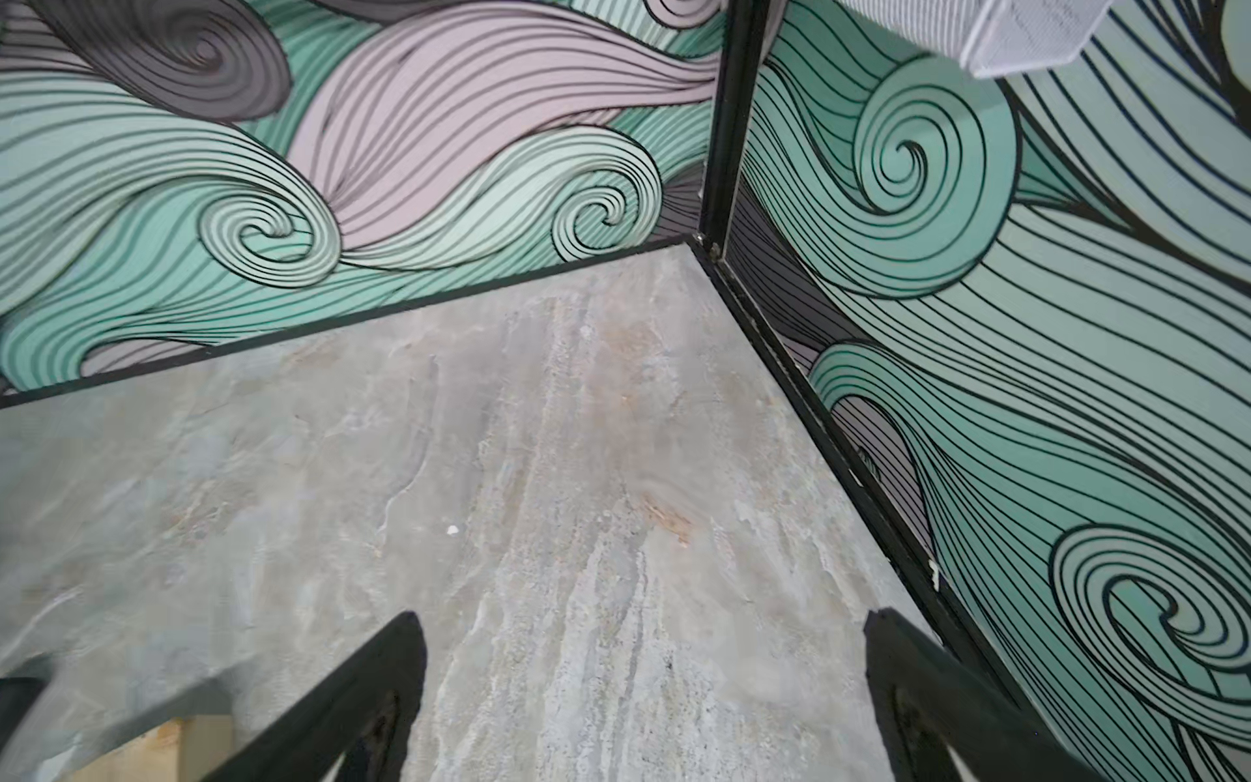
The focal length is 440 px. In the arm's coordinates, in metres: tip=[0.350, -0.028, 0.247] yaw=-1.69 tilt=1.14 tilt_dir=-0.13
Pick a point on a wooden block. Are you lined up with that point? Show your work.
Wooden block: pixel (180, 751)
Going straight down, the gripper lands at: (628, 720)
Offset right in the image ≈ -0.250 m
Offset up in the image ≈ -0.018 m
Image right, in the arm's axes = (cos(yaw), sin(yaw)) = (cos(-1.69), sin(-1.69)) = (-0.119, -0.993)
Image up, in the arm's axes = (-sin(yaw), cos(yaw)) = (0.993, -0.119)
Move = offset right · image right + offset up · image up = -0.250 · (-0.119, -0.993) + (-0.018) · (0.993, -0.119) = (0.012, 0.250) m
New position = tip + move = (0.350, -0.028) + (0.012, 0.250) = (0.362, 0.222) m
Distance to move = √(0.012² + 0.250²) = 0.250 m
Lined up (within 0.02 m)? 0.250 ≥ 0.02, so no
